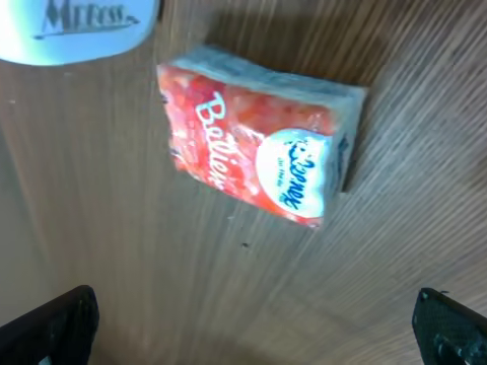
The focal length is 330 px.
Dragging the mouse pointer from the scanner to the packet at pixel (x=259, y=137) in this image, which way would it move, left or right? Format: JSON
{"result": "right"}
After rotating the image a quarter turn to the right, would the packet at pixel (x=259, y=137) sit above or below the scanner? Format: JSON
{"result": "below"}
